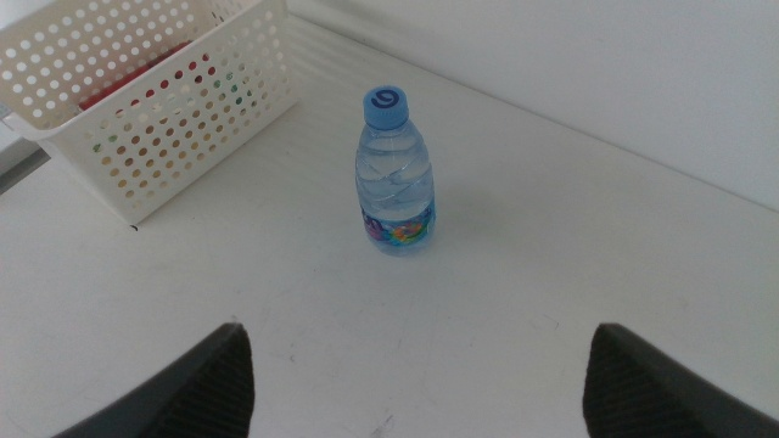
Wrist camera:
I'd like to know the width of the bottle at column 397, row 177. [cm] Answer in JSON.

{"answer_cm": 5.9}

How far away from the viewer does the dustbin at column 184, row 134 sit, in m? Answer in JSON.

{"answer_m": 0.527}

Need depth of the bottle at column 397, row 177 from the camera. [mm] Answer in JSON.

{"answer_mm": 417}

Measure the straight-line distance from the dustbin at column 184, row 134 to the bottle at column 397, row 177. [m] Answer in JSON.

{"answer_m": 0.234}

